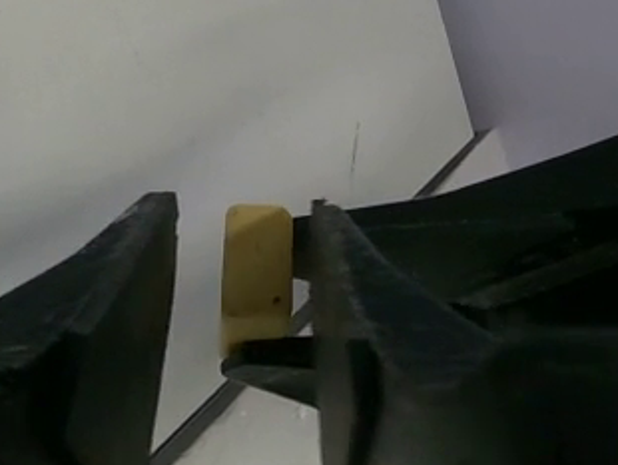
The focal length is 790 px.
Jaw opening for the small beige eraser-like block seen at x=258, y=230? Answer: Approx. 13 mm
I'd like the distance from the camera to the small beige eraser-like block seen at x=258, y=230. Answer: Approx. 150 mm
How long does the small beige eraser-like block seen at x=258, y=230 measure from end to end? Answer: Approx. 25 mm
